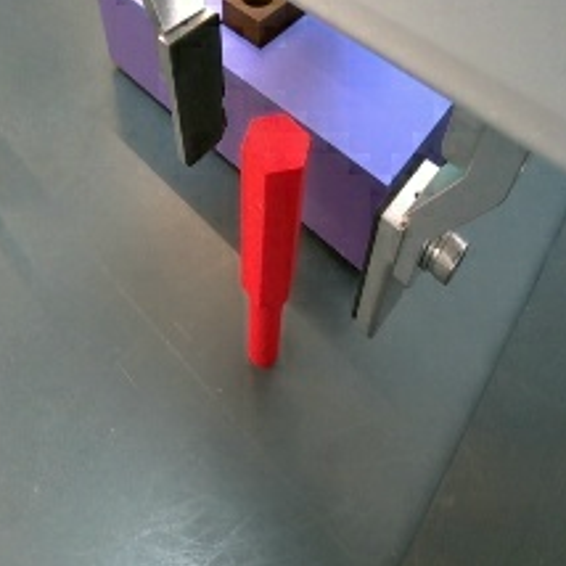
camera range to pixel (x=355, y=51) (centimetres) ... 24.0
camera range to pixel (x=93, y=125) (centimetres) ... 27.9
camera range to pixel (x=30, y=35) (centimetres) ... 32.5
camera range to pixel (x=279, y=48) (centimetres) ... 23.7
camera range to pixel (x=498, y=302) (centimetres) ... 23.5
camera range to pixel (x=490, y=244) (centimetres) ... 25.4
